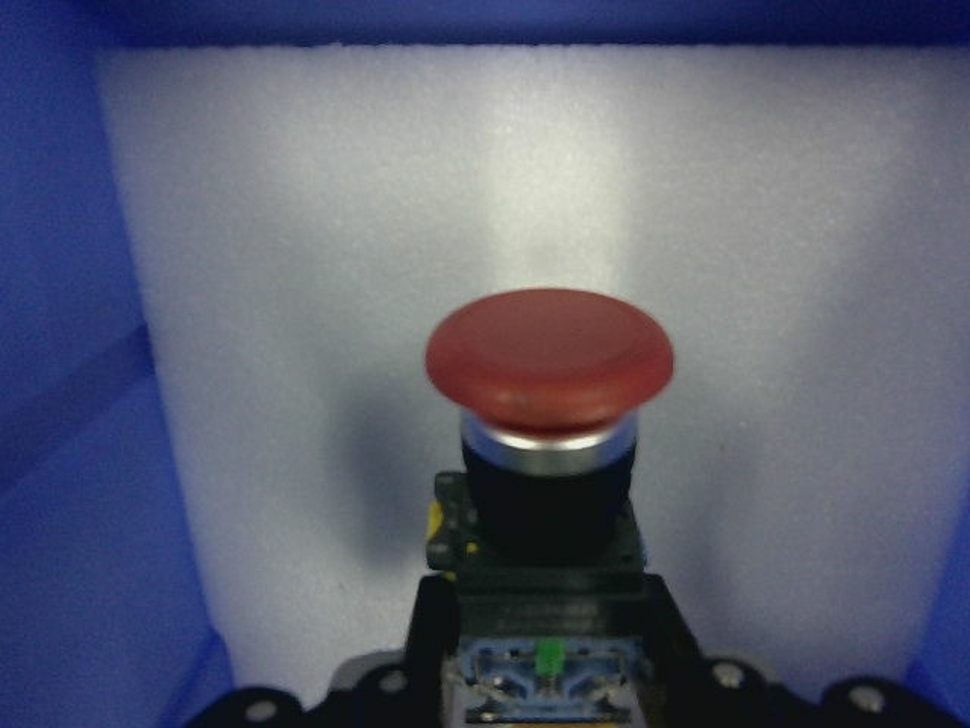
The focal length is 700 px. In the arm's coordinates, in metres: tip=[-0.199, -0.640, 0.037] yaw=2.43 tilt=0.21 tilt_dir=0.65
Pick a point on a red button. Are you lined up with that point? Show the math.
Red button: at (547, 355)
Going straight down, the gripper lands at: (539, 617)
Gap right in the picture ≈ 0.001 m
Gap up in the picture ≈ 0.067 m
Picture right, in the arm's axes = (cos(yaw), sin(yaw)) = (cos(2.43), sin(2.43)) = (-0.757, 0.653)
Picture up, in the arm's axes = (-sin(yaw), cos(yaw)) = (-0.653, -0.757)
Move = gap right * picture right + gap up * picture up = 0.001 * (-0.757, 0.653) + 0.067 * (-0.653, -0.757) = (-0.045, -0.050) m
New position = tip + move = (-0.199, -0.640) + (-0.045, -0.050) = (-0.244, -0.690) m
Length of the move = sqrt((-0.045)^2 + (-0.050)^2) = 0.067 m
Lined up (within 0.02 m)? 0.067 >= 0.02, so no
